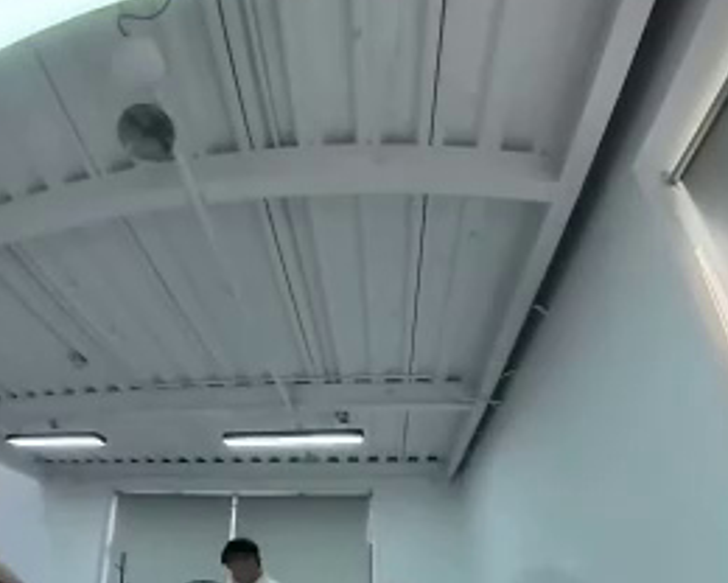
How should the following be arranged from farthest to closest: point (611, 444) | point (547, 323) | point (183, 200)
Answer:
point (547, 323), point (183, 200), point (611, 444)

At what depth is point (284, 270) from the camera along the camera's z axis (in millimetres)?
2536

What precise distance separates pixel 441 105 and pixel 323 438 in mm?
2599

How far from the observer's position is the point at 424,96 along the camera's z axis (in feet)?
5.84

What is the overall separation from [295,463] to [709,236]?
168.71 inches

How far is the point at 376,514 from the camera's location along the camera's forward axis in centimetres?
403.7

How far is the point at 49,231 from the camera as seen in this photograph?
6.421 feet

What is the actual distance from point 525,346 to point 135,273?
8.064ft

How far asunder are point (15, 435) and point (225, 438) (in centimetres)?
238.6

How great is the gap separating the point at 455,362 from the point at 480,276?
3.099 ft

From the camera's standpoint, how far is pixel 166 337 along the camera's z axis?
9.942ft

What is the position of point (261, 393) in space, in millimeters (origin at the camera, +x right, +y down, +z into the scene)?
(-860, 809, 3456)

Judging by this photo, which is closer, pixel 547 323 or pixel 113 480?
pixel 547 323

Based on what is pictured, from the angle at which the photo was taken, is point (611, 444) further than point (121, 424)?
No

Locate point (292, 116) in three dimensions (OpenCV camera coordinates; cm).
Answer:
(-29.6, -73.7, 186.4)

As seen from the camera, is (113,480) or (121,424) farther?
(113,480)

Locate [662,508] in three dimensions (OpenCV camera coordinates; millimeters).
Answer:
(930, 601, 999)

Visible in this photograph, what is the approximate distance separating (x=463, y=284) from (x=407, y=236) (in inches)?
19.11

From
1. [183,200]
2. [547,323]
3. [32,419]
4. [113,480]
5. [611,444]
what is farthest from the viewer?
[113,480]

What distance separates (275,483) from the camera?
4293 millimetres

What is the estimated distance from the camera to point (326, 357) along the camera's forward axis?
3207 mm

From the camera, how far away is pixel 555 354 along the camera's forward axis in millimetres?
2103

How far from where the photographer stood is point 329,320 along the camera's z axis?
287.3cm
